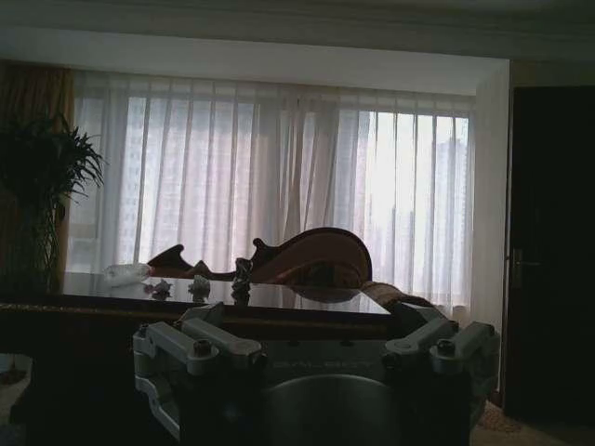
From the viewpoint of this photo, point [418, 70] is 2.596 metres away.
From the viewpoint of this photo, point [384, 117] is 3.235 metres away.
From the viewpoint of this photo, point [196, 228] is 3.135 metres away.
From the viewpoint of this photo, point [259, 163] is 3.167 metres away.
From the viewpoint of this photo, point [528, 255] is 2.145 metres away.
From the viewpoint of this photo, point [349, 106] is 3.236 metres away.
